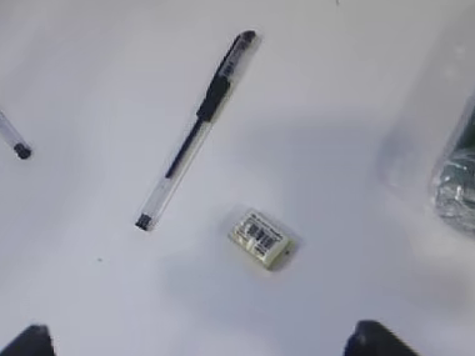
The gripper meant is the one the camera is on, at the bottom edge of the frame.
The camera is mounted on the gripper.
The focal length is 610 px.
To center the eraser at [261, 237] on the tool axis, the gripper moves 42 mm right and 89 mm down.
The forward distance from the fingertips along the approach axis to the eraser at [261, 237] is 219 mm.
